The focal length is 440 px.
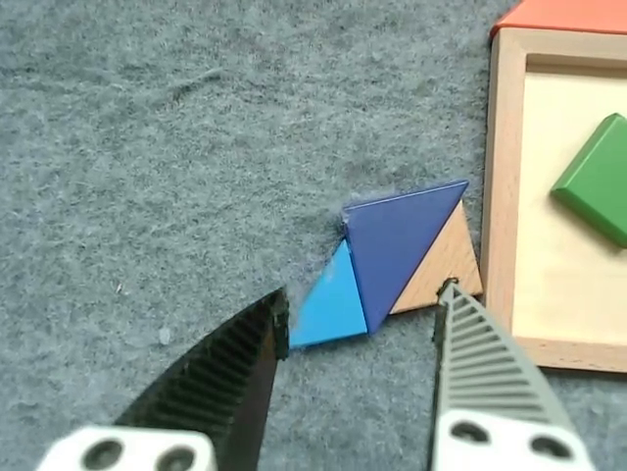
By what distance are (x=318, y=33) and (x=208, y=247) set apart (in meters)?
0.09

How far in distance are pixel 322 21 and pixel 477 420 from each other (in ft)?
0.50

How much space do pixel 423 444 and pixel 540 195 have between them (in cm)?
10.1

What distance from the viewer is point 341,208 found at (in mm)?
168

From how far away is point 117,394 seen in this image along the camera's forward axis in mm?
167

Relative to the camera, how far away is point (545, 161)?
0.17 m

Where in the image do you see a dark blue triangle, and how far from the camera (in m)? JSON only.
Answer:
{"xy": [396, 236], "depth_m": 0.158}

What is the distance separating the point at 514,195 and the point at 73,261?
166 millimetres

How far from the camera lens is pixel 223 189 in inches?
6.70

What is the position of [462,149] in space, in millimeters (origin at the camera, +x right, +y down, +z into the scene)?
(57, -33, 169)

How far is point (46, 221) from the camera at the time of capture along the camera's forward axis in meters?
0.17

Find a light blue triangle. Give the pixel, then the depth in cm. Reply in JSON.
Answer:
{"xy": [332, 305], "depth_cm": 15.8}

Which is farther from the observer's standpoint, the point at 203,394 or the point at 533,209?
the point at 533,209

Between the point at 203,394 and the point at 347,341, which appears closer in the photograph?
the point at 203,394

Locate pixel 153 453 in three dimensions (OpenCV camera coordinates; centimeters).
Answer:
(-2.5, 3.4, 7.0)

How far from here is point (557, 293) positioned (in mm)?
163

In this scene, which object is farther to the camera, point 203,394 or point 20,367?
point 20,367

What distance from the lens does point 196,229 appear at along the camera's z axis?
0.557ft

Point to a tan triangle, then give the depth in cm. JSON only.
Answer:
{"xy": [442, 270], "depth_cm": 15.8}

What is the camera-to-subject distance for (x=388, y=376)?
16.5 centimetres
